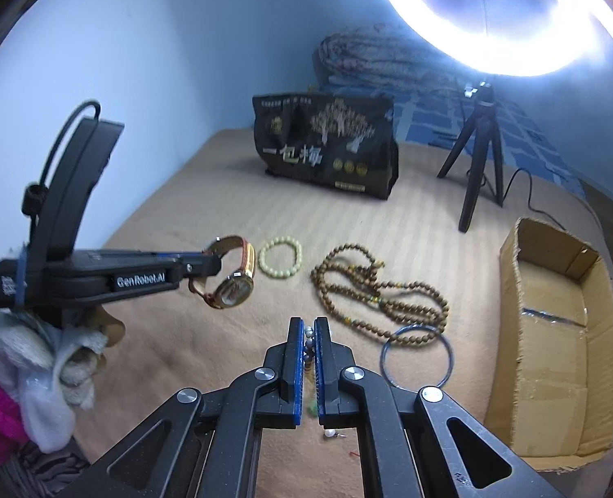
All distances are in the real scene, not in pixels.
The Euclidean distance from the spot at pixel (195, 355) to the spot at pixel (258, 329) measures 77 millimetres.
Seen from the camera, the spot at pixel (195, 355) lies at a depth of 232 millimetres.
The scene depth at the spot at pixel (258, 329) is 245 millimetres.
